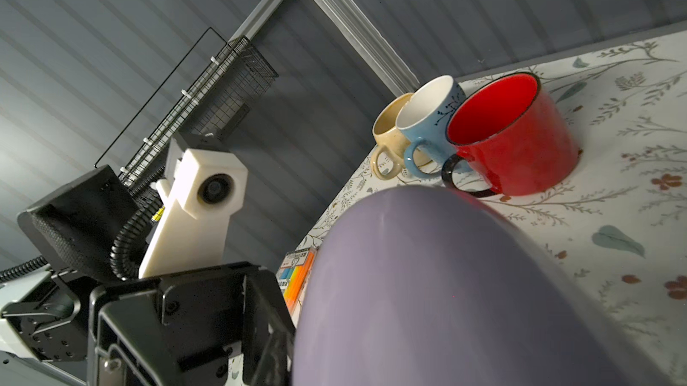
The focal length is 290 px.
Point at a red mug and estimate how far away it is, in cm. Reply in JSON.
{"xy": [509, 133], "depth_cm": 25.3}
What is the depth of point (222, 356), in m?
0.181
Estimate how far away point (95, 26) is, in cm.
57.2
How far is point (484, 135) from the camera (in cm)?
32.5
